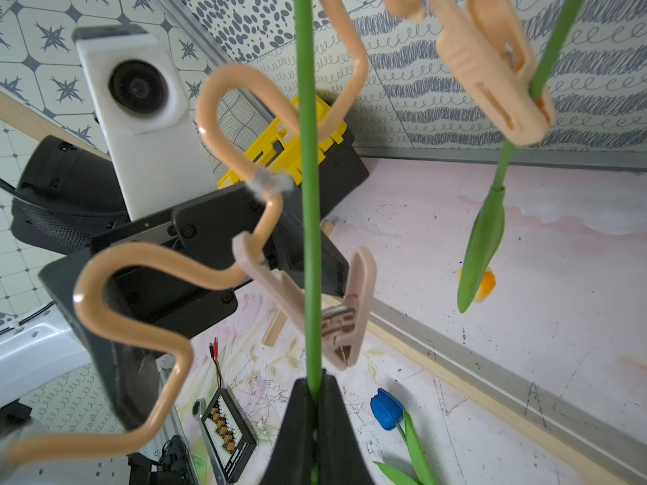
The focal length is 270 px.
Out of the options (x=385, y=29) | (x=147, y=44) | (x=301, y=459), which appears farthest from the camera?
(x=385, y=29)

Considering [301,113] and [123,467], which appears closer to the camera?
[301,113]

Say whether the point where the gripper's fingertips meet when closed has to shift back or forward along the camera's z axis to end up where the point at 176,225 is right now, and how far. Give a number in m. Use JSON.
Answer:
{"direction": "forward", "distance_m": 0.040}

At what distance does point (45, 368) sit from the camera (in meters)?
0.23

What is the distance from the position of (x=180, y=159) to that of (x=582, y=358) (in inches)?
15.95

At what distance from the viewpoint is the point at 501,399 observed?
1.039 feet

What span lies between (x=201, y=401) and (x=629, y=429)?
2.148 feet

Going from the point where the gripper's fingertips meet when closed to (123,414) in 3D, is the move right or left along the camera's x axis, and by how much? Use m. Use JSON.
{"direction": "left", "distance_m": 0.056}

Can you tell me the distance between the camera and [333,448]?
65mm

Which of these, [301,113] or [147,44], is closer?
[301,113]

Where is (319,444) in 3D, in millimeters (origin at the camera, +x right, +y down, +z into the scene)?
(-1, 49, 71)

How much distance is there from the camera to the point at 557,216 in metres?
0.36

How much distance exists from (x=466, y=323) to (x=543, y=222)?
0.16 meters

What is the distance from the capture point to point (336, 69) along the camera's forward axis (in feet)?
1.63

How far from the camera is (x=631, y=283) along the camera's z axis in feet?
0.98

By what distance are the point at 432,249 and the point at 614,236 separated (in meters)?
0.20

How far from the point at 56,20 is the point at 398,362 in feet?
2.61

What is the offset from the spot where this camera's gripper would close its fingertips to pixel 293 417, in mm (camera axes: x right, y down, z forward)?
(-4, -4, -22)

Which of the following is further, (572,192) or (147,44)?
(572,192)

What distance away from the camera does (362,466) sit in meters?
0.06

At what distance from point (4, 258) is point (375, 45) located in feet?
2.50

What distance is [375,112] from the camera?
54.6 cm

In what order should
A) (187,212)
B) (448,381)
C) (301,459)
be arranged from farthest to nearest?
(448,381) → (187,212) → (301,459)

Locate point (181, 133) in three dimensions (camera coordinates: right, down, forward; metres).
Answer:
(-0.072, -0.052, 0.134)

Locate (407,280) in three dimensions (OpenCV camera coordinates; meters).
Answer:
(0.133, 0.056, 0.443)

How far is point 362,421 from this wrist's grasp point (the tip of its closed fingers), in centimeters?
35.4

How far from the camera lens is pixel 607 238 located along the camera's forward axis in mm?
325
